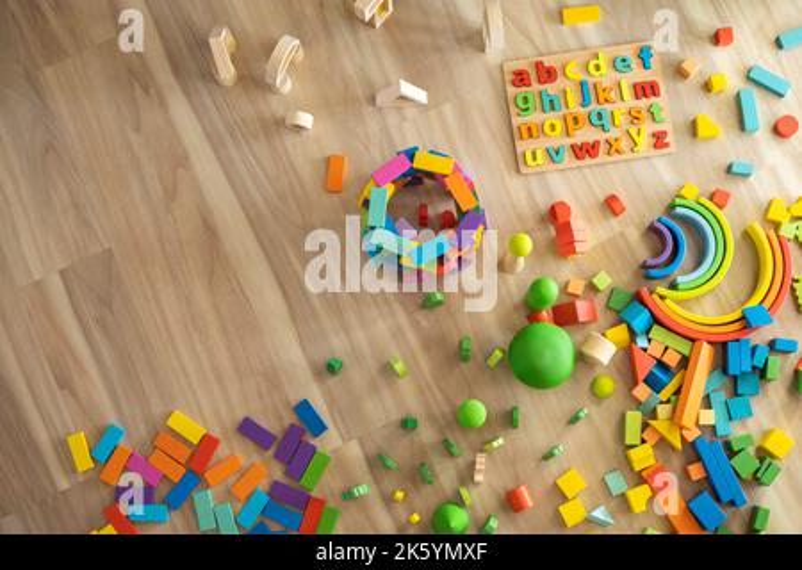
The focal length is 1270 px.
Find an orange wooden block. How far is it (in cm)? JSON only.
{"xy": [694, 385], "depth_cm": 229.0}
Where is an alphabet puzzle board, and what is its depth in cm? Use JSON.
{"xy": [589, 107], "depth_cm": 239.4}
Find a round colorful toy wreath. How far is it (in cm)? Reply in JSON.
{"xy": [403, 230], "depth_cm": 234.9}
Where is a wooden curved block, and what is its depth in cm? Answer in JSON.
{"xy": [282, 63], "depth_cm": 233.2}
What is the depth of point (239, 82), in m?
2.42
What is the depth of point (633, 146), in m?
2.38
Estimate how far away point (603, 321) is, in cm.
235.2
